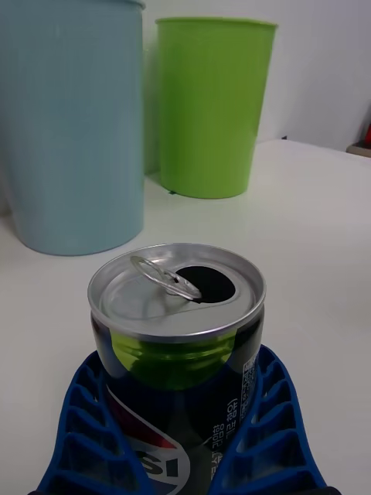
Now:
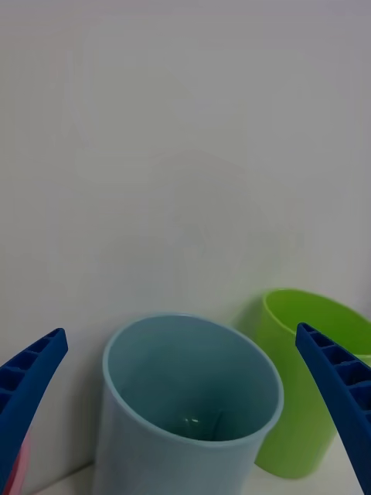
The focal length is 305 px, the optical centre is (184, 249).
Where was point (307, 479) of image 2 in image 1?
[233, 197]
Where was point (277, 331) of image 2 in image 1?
[168, 29]
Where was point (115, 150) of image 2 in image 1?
out of view
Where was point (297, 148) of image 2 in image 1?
out of view
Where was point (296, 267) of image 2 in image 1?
[196, 1]
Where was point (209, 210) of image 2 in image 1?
out of view
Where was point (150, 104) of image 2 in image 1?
out of view
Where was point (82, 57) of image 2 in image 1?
out of view
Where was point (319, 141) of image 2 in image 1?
out of view
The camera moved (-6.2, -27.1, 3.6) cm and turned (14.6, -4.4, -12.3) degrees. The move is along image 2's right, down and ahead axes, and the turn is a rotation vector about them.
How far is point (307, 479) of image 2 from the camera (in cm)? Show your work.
Same point in image 1: (233, 197)
Lens distortion: small
Corrected for the turn = (233, 197) rotated by (-14.6, 4.4, 12.3) degrees = (259, 289)
Parallax in y = 289 − 479 = -190 px
Pixels from centre = 289 − 249 = 40 px
Depth = (focal length × move down − pixels from centre × move ahead) / parallax = (305 × (-27.1) − 40 × 3.6) / (-190) = (-8265.5 − 144) / (-190) = -8409.5 / (-190) = 44.3 cm
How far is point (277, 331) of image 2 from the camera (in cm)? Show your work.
Same point in image 1: (168, 29)
Lens distortion: small
Corrected for the turn = (168, 29) rotated by (-14.6, 4.4, 12.3) degrees = (226, 133)
Parallax in y = 133 − 331 = -198 px
Pixels from centre = 133 − 249 = -116 px
Depth = (focal length × move down − pixels from centre × move ahead) / parallax = (305 × (-27.1) − (-116) × 3.6) / (-198) = (-8265.5 − (-417.6)) / (-198) = -7847.9 / (-198) = 39.6 cm
